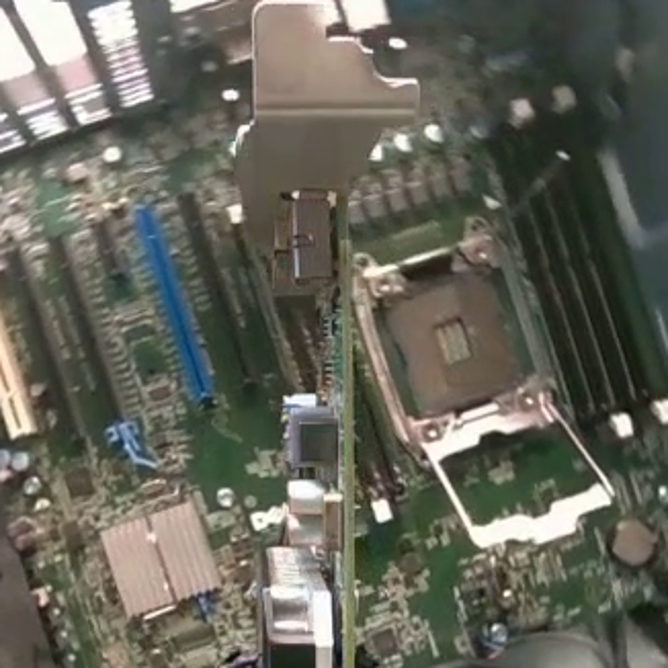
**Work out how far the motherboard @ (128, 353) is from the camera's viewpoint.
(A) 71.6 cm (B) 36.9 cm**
(B) 36.9 cm

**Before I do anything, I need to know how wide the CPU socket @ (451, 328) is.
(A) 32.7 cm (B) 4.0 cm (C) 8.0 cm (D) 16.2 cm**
(C) 8.0 cm

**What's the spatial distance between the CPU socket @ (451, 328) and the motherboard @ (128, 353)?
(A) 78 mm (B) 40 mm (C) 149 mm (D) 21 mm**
(C) 149 mm

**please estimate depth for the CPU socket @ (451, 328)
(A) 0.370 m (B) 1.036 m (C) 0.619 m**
(A) 0.370 m

